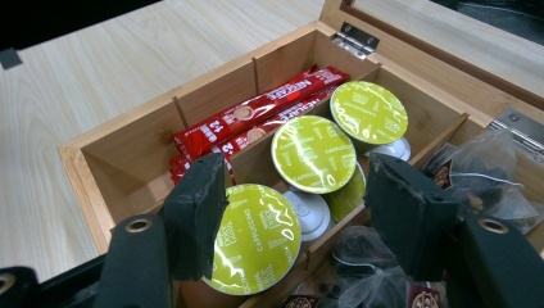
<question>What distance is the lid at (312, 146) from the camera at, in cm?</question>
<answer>17.1 cm</answer>
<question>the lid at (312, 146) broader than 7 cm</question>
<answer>no</answer>
